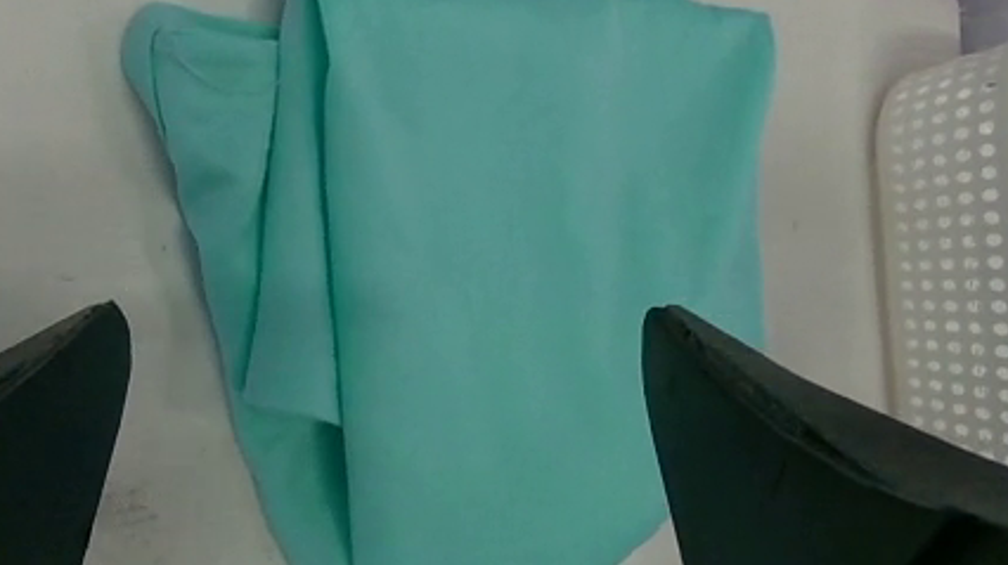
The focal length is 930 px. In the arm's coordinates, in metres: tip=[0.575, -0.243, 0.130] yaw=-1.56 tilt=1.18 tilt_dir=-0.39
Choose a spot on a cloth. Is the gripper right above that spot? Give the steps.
Cloth: pixel (448, 176)
Where the gripper would land: (96, 325)
Gap right in the image ≈ 0.103 m
Gap up in the image ≈ 0.048 m
Image right, in the arm's axes = (cos(yaw), sin(yaw)) = (cos(-1.56), sin(-1.56)) = (0.011, -1.000)
Image up, in the arm's axes = (-sin(yaw), cos(yaw)) = (1.000, 0.011)
Move = gap right × image right + gap up × image up = 0.103 × (0.011, -1.000) + 0.048 × (1.000, 0.011) = (0.049, -0.102) m
Target = tip + move = (0.575, -0.243) + (0.049, -0.102) = (0.624, -0.345) m
Distance to move = √(0.049² + (-0.102)²) = 0.113 m
Lined up (within 0.02 m)? 0.113 ≥ 0.02, so no
